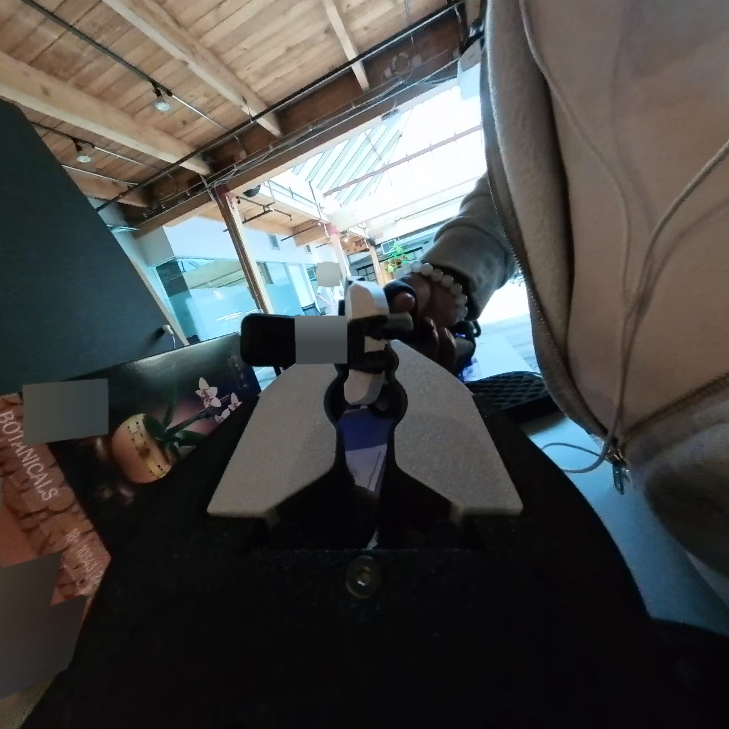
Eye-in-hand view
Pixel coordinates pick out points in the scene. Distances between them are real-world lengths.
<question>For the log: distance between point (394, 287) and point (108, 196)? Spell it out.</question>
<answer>Five hundred forty-three centimetres.</answer>
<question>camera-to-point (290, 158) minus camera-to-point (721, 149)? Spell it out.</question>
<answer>Three hundred ninety centimetres.</answer>
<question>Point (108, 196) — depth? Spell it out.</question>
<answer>Three hundred ninety-four centimetres.</answer>
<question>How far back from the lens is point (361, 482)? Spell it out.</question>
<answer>Thirty-two centimetres.</answer>
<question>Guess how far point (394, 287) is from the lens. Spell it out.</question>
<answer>Twenty centimetres.</answer>
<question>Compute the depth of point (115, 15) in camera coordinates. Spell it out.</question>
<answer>Two hundred thirty-five centimetres.</answer>
